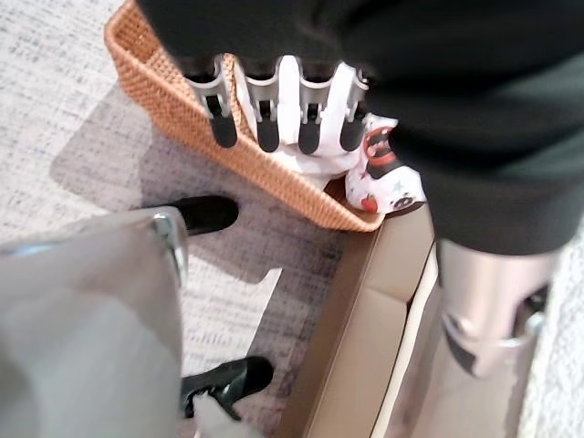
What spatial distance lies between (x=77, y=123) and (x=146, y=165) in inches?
5.13

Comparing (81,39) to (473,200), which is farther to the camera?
(81,39)

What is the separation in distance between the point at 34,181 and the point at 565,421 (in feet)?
2.652

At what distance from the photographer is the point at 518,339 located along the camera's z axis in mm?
155

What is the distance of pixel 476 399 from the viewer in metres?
0.331

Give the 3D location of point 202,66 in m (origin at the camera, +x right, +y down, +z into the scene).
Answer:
(-0.031, -0.055, 0.094)

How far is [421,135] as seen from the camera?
0.076 m

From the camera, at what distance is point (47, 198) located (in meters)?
0.499

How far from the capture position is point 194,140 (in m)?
0.453

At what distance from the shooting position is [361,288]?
17.44 inches

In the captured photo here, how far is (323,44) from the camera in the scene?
0.210 ft

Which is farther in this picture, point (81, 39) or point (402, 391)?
point (81, 39)

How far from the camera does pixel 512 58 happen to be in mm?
48

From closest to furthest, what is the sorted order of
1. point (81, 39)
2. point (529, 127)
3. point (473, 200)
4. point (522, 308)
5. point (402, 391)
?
point (529, 127), point (473, 200), point (522, 308), point (402, 391), point (81, 39)

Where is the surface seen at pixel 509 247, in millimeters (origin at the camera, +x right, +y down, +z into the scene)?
(85, 5, 114)

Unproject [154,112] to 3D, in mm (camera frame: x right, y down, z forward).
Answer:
(-218, -186, 435)

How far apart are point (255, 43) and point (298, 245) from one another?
1.957 ft

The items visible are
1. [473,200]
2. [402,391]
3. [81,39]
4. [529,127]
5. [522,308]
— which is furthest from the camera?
[81,39]

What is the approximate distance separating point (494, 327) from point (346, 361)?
0.301 m

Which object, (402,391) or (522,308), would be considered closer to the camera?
(522,308)

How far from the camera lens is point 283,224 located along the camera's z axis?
2.127 ft

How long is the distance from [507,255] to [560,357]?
291 mm

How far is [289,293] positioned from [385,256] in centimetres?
27.4
